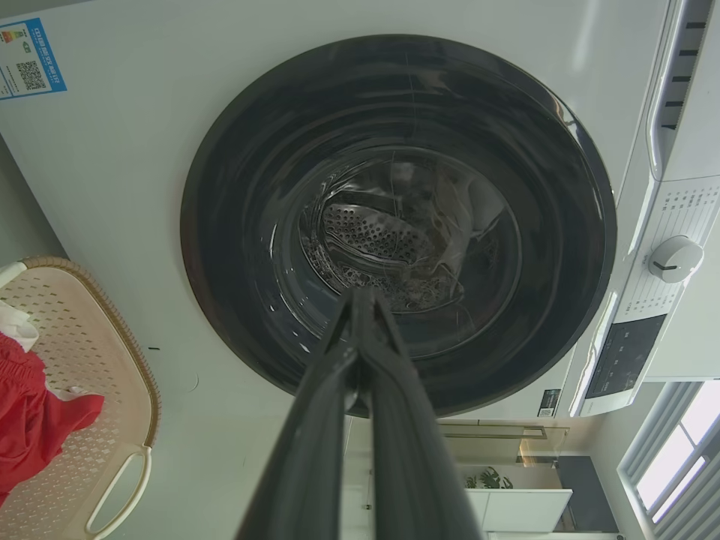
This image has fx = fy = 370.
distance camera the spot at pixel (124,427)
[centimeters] It's about 46.9 centimeters away.
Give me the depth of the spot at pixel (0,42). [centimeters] 36.8 centimeters from the camera.
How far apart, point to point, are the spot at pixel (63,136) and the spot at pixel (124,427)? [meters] ~0.372 meters
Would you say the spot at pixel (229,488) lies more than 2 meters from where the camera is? No.
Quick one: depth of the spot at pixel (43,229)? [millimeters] Approximately 499 millimeters.
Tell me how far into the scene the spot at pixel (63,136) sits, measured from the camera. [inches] Close to 16.1 inches.
